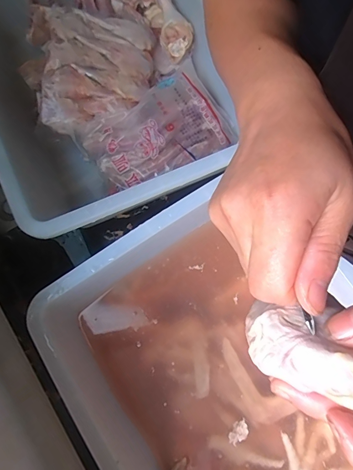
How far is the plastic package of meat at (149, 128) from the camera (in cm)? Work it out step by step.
Endpoints: (98, 168), (213, 99)
Actual size ≈ 22.6 cm
Size in pixels = sqrt((213 - 98)^2 + (168 - 99)^2) = 134 px
Focal length ≈ 360 px
Distance from the camera = focal length * actual size / size in pixels = 360 * 22.6 / 134 = 60.7 cm
